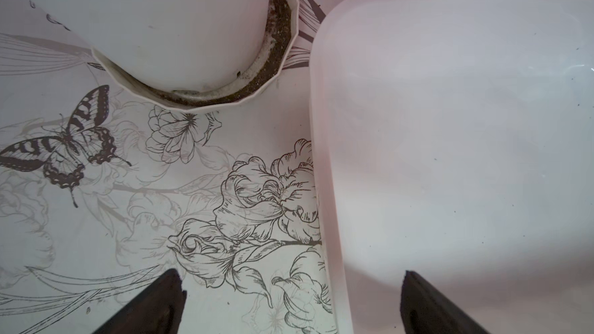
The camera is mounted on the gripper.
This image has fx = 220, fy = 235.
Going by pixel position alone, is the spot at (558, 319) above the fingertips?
No.
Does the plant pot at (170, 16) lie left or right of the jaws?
Left, judging by the image.
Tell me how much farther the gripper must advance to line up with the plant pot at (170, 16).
Roughly 0.05 metres ahead of the tips.
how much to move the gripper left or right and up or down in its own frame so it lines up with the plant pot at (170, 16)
Move the gripper 0.05 metres left and 0.09 metres up.
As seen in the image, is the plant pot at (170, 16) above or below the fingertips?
The plant pot at (170, 16) appears above the fingertips in the image.
